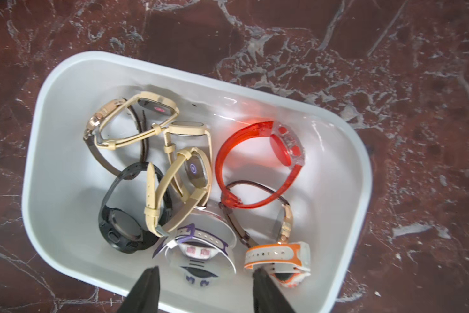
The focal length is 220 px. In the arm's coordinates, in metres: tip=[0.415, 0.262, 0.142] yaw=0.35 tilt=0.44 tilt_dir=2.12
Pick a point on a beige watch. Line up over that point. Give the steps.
Beige watch: pixel (190, 156)
Where the gripper would land: (215, 205)
Gap right in the image ≈ -0.021 m
Gap up in the image ≈ 0.048 m
Image right, in the arm's axes = (cos(yaw), sin(yaw)) = (cos(0.35), sin(0.35)) = (0.939, 0.343)
Image up, in the arm's axes = (-sin(yaw), cos(yaw)) = (-0.343, 0.939)
Move = gap right * image right + gap up * image up = -0.021 * (0.939, 0.343) + 0.048 * (-0.343, 0.939) = (-0.036, 0.038) m
Goal = tip + move = (0.415, 0.262) + (-0.036, 0.038) = (0.379, 0.300) m
Length of the move = sqrt((-0.036)^2 + 0.038^2) = 0.052 m
Lined up before moving (within 0.02 m)? 0.052 >= 0.02, so no
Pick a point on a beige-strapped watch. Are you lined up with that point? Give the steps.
Beige-strapped watch: pixel (181, 128)
Where the gripper would land: (215, 205)
Gap right in the image ≈ -0.027 m
Gap up in the image ≈ 0.069 m
Image right, in the arm's axes = (cos(yaw), sin(yaw)) = (cos(0.35), sin(0.35)) = (0.939, 0.343)
Image up, in the arm's axes = (-sin(yaw), cos(yaw)) = (-0.343, 0.939)
Move = gap right * image right + gap up * image up = -0.027 * (0.939, 0.343) + 0.069 * (-0.343, 0.939) = (-0.049, 0.056) m
Goal = tip + move = (0.415, 0.262) + (-0.049, 0.056) = (0.366, 0.318) m
Length of the move = sqrt((-0.049)^2 + 0.056^2) = 0.074 m
Lined up (within 0.02 m)? 0.074 >= 0.02, so no
